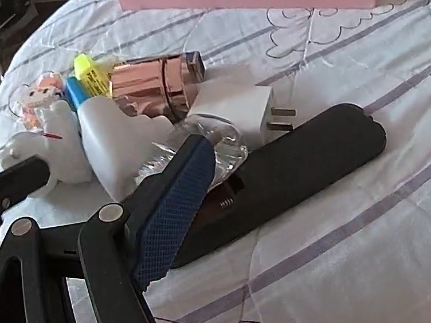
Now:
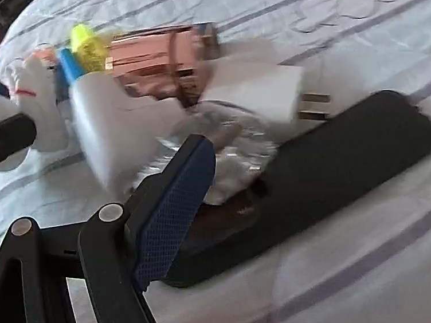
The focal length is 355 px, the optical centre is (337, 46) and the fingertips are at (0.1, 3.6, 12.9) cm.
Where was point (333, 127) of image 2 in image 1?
[296, 135]
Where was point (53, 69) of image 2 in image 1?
[59, 94]
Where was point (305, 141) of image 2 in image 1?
[272, 147]
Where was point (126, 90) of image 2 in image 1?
[125, 110]
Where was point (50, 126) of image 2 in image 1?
[61, 143]
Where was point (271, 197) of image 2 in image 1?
[245, 191]
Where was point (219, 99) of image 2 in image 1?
[203, 112]
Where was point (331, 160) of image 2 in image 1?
[294, 161]
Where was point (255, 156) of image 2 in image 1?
[232, 158]
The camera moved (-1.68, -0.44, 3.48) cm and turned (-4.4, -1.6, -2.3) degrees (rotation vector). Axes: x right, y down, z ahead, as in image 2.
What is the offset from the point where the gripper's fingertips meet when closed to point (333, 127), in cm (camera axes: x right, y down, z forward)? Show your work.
Match in image 1: (296, 135)
Lens distortion: small
With the camera's turn undone = (296, 135) rotated by (4.4, 1.6, 2.3) degrees = (304, 105)
Shift in x = 304 - 333 = -29 px
Pixels from centre = 304 - 337 = -33 px
Depth = (focal length * move right - pixels from centre * move ahead) / shift = (355 * (-1.68) - (-33) * 3.48) / (-29) = (-596.4 - (-114.84)) / (-29) = -481.56 / (-29) = 16.6 cm
Right of the camera = (x - centre x) * depth / focal length = (333 - 337) * 16.6 / 355 = -0.2 cm
Down from the camera = (y - centre y) * depth / focal length = (127 - 46) * 16.6 / 355 = 3.8 cm
From the fingertips = (right, down, depth) - fingertips = (-0.2, 3.8, 16.6) - (0.1, 3.6, 12.9) = (-0.3, 0.2, 3.7) cm
Would the fingertips close on that exact spot? no
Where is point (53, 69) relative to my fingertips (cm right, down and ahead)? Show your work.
Match in image 1: (59, 94)
Lens distortion: too large to triangulate
Depth: about 18.5 cm
Right of the camera: about -19.6 cm
Down from the camera: about 1.6 cm
From the fingertips = (right, down, depth) - fingertips = (-19.6, 1.6, 18.5) - (0.1, 3.6, 12.9) = (-19.7, -2.0, 5.6) cm
Would the fingertips close on that exact spot? no
